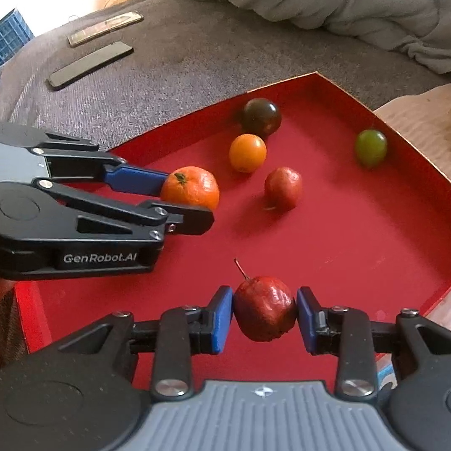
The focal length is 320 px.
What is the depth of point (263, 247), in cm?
22.8
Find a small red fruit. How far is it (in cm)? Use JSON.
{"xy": [283, 187], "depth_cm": 22.7}
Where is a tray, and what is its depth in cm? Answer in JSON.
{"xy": [381, 240], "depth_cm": 23.1}
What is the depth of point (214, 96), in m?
0.34
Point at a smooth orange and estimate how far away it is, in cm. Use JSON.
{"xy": [192, 185], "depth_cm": 19.7}
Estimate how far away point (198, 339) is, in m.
0.09
